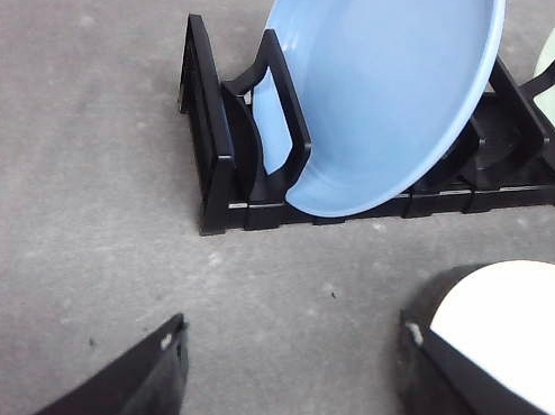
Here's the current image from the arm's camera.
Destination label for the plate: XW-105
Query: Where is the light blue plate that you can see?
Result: In the black rack
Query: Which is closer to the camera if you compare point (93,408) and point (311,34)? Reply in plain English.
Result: Point (93,408) sits closer.
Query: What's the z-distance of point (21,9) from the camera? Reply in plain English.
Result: It's about 413 mm away.
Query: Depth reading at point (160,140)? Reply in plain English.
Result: I'd say 372 mm.
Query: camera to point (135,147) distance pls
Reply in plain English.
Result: About 364 mm from the camera.
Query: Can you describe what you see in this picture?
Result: A black rack holding a light blue plate stands on a grey surface, with a round white object at the lower right and part of a pale plate at the right edge.
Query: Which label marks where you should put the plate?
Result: XW-105
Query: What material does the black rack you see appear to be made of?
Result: Plastic
